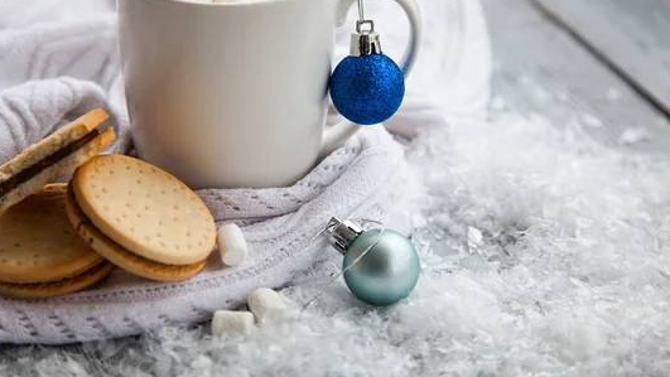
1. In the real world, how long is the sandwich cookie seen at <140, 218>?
5.6 cm
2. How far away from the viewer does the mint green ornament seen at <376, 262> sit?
50.3 cm
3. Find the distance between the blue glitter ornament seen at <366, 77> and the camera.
52.1 cm
